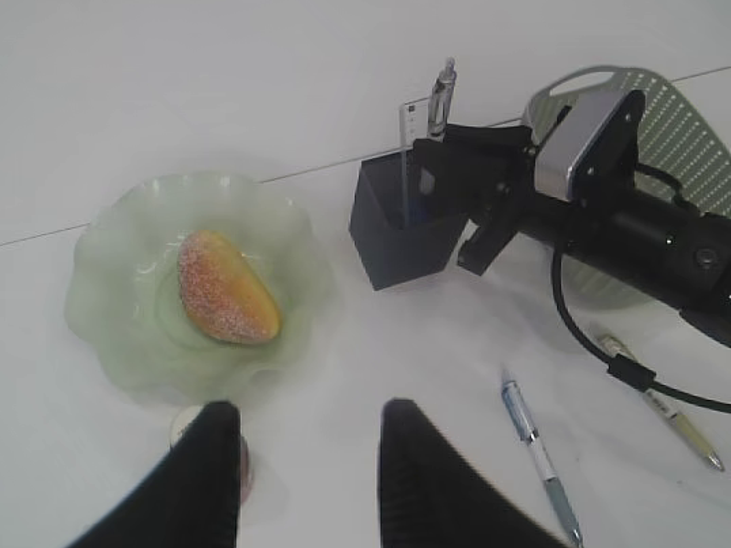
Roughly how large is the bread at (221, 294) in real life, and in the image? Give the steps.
Actual size ≈ 10.6 cm
Edge pixels: (184, 242), (256, 343)
Apparent size = √((256 − 184)² + (343 − 242)²) = 124 px
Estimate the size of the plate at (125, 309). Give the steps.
Actual size ≈ 21.0 cm
Edge pixels: (75, 265), (320, 305)
Apparent size = √((320 − 75)² + (305 − 265)²) = 248 px
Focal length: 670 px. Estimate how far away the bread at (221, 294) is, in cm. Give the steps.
Distance = focal length × actual size / apparent size = 670 × 10.6 / 124 = 57.3 cm
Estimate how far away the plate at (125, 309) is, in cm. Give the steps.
Distance = focal length × actual size / apparent size = 670 × 21.0 / 248 = 56.7 cm
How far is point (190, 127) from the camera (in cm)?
70.3
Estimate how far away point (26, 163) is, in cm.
67.8
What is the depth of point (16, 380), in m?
0.575
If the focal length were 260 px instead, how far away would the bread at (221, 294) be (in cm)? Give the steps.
Distance = focal length × actual size / apparent size = 260 × 10.6 / 124 = 22.2 cm
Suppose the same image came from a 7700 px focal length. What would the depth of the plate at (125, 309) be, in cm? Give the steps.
Distance = focal length × actual size / apparent size = 7700 × 21.0 / 248 = 652.0 cm
